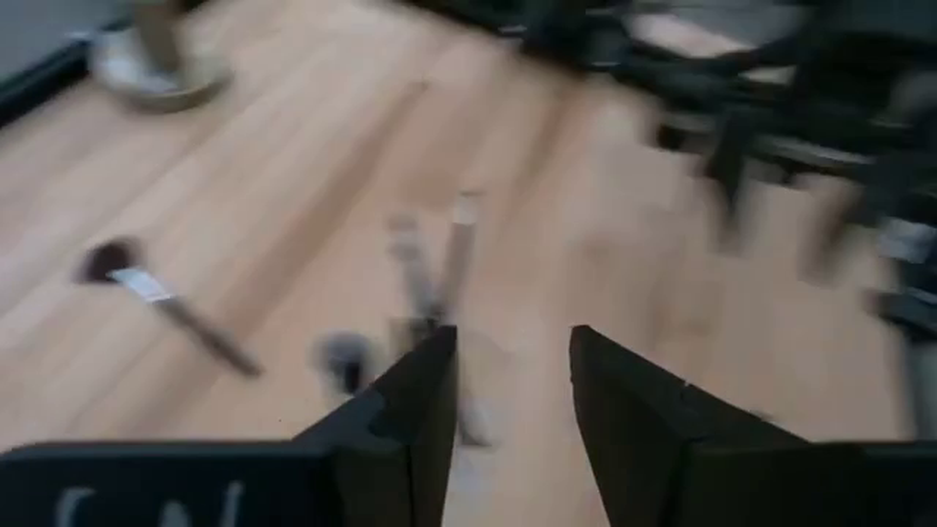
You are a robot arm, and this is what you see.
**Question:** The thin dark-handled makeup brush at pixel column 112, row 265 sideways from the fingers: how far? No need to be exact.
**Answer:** 26 cm to the left

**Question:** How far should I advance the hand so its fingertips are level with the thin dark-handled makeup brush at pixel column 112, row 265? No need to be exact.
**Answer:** About 21 cm

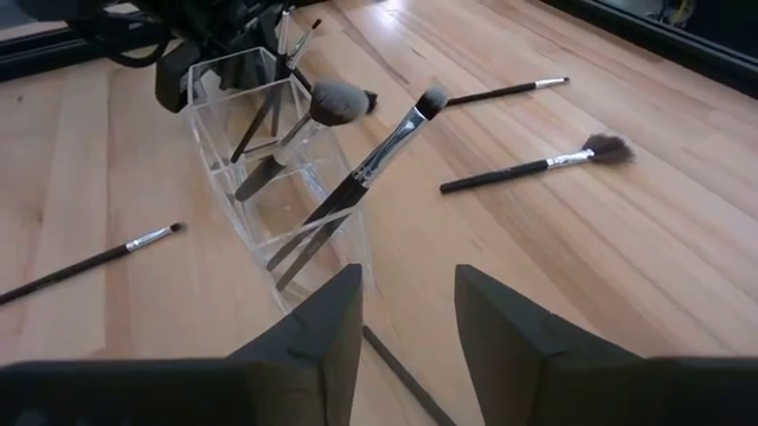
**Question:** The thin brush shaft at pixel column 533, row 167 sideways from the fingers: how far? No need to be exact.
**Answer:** 11 cm to the right

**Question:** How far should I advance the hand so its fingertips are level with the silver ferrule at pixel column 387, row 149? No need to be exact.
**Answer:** About 4 cm

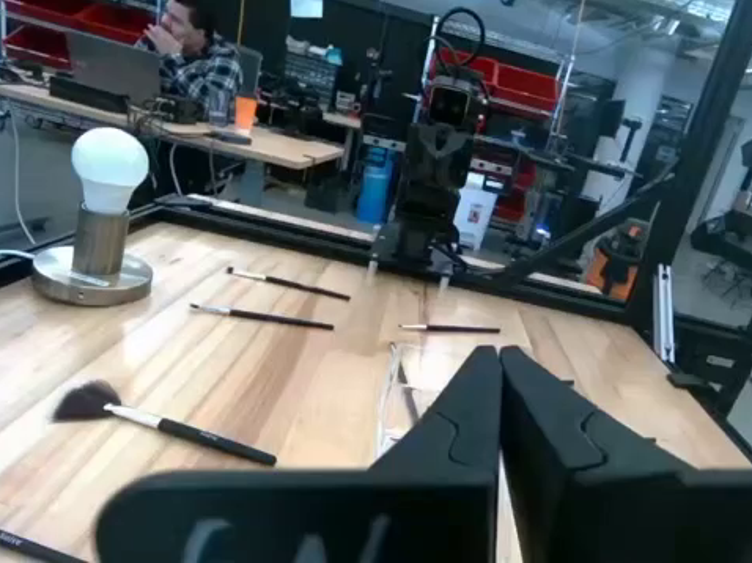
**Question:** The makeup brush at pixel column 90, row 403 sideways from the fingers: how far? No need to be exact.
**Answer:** 26 cm to the left

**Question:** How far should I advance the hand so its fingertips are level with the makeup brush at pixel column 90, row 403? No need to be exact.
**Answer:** About 20 cm

